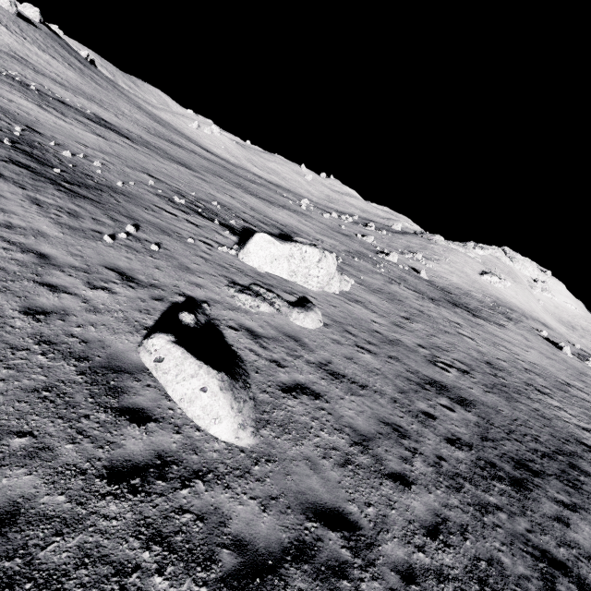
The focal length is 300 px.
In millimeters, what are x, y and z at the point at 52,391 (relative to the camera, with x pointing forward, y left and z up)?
(4824, 3972, -1560)

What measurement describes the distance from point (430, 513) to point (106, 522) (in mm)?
6091

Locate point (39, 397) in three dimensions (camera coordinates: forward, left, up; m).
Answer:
(4.64, 4.02, -1.60)

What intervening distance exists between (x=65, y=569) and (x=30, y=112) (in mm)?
28050

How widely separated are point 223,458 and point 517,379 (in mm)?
22088

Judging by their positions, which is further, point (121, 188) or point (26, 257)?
point (121, 188)

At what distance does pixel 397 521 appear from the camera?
18.7 ft

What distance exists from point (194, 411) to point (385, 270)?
34.7 metres

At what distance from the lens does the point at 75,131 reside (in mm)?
21953

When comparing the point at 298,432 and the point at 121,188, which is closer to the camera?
the point at 298,432

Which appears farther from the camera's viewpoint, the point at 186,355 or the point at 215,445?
the point at 186,355

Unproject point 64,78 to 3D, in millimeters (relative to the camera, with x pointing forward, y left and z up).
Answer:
(43562, 34101, 31923)

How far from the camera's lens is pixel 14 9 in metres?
53.3

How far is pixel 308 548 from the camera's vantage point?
4523 millimetres

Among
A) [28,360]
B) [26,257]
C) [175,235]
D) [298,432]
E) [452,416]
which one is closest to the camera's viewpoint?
[28,360]

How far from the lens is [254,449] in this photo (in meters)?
5.63

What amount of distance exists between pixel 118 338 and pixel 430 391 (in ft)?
37.5

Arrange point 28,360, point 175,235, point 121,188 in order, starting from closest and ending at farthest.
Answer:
point 28,360, point 175,235, point 121,188

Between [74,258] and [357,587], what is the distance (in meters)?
9.78

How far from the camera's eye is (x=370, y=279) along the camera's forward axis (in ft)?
93.9

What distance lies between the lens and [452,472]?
313 inches

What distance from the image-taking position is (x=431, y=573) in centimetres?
508

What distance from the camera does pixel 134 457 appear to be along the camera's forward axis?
4500 millimetres
